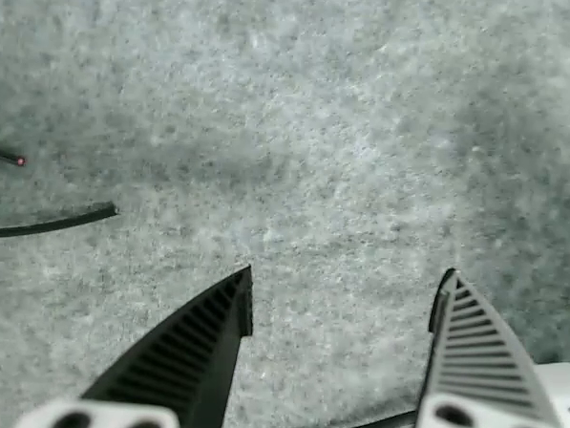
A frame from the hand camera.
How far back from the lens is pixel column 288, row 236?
7.0 inches.
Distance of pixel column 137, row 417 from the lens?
2.9 inches.
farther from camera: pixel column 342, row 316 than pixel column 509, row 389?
Yep.
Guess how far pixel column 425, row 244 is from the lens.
7.0 inches.
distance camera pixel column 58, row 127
6.8 inches.
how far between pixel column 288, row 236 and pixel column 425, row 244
2.2 inches.
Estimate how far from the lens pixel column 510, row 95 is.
6.6 inches.
